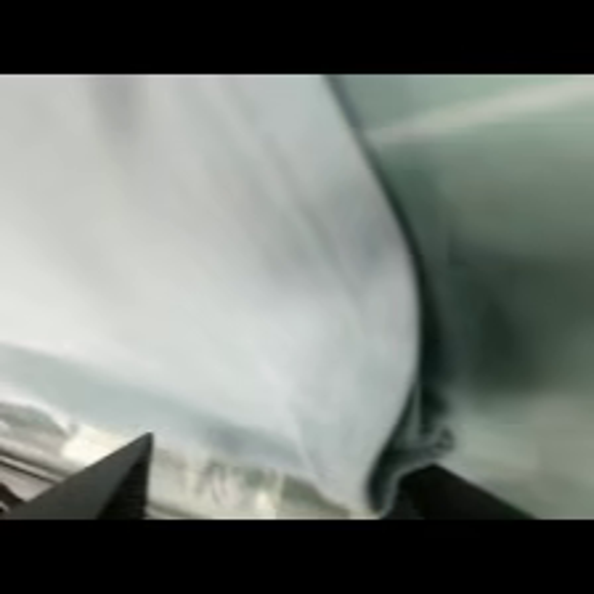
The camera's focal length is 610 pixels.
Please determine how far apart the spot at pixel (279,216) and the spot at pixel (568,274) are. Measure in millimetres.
approx 63 mm

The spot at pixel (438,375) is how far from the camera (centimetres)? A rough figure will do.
16 cm from the camera.

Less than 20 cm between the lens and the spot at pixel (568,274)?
Yes

